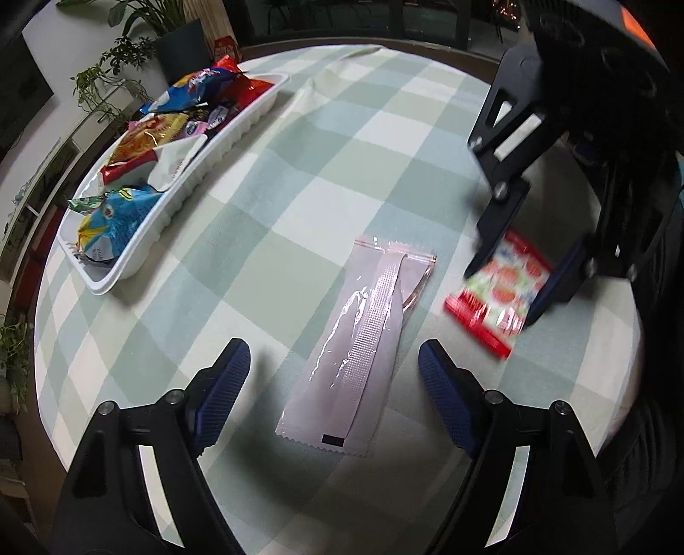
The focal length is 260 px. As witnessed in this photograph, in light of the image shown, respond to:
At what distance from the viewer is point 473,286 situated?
12.4 centimetres

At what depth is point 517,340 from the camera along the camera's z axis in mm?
116

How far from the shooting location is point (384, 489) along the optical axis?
0.097 metres

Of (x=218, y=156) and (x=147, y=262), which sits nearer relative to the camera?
(x=147, y=262)

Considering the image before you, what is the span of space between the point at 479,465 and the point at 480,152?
13.1cm

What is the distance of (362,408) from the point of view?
116 millimetres

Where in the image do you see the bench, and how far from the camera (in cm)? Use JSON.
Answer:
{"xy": [299, 170], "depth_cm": 18.5}

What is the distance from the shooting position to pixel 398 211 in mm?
159

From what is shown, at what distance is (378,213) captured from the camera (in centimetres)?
16.0

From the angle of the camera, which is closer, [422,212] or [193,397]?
[193,397]

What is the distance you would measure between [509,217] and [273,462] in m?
0.169

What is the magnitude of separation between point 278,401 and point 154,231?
156 mm

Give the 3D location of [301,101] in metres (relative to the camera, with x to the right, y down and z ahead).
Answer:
(-0.035, -0.177, 0.231)

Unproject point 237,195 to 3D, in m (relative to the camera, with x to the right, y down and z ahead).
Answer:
(-0.072, -0.058, 0.182)

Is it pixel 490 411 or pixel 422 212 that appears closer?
pixel 490 411

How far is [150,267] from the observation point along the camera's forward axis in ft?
0.552

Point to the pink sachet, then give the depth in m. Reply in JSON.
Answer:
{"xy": [364, 341], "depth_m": 0.129}

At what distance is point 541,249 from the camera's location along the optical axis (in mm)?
135

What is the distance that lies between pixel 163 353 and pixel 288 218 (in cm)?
12.1
